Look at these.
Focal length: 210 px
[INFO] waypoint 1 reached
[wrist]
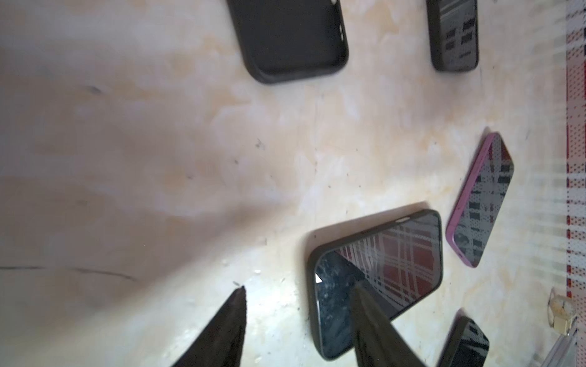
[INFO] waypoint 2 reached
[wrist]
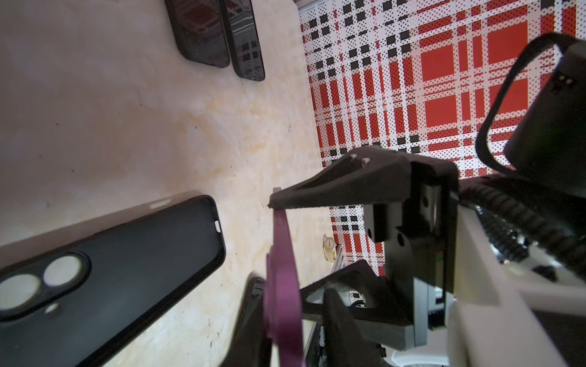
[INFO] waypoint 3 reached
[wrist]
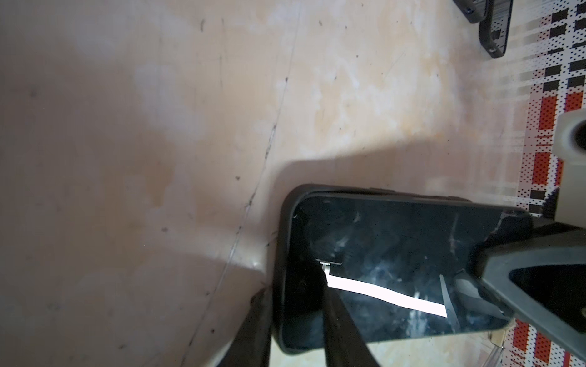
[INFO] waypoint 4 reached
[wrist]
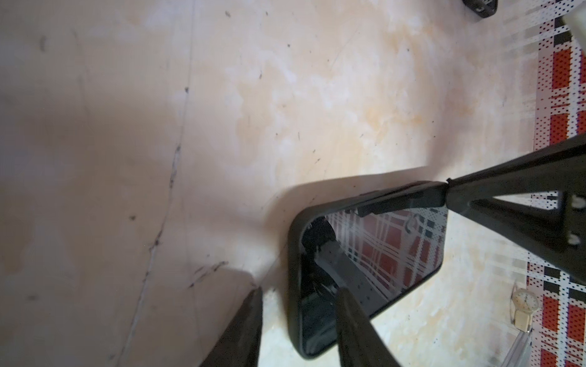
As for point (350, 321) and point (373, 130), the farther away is point (373, 130).
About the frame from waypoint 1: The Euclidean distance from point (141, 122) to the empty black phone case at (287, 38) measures 9.5 cm.
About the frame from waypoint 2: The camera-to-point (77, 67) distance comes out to 14.3 cm.
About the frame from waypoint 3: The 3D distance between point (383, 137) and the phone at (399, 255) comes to 6.9 cm.
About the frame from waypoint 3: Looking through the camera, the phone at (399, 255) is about 10.5 cm away.
